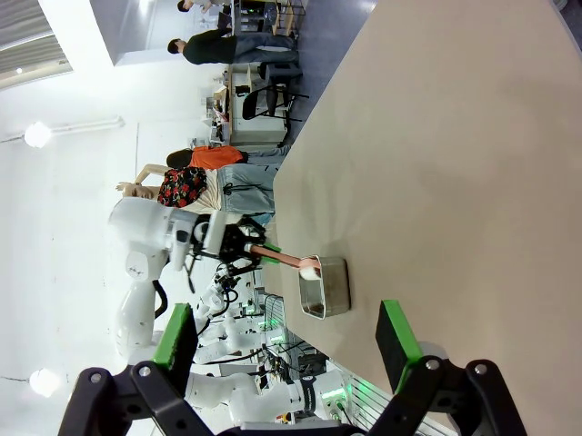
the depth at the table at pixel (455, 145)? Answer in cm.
Looks like 31.7 cm.
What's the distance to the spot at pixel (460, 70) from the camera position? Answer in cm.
29.0 cm from the camera.
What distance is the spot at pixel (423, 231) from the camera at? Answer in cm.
I'd say 38.7 cm.
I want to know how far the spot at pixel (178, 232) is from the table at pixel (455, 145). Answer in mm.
Roughly 468 mm.
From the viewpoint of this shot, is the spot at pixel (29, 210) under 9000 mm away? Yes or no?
yes
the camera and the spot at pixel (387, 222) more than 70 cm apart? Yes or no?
no
